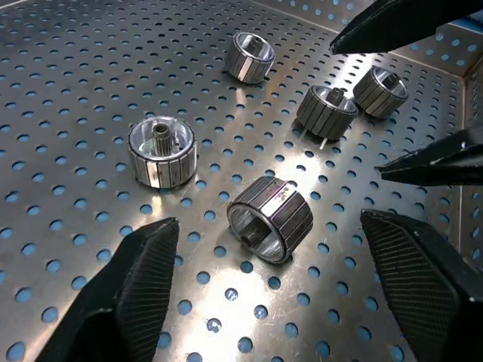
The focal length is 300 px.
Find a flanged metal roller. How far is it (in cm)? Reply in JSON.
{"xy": [161, 142], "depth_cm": 15.3}
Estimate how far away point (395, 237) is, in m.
0.083
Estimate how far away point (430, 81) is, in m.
0.292
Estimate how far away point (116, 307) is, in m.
0.058
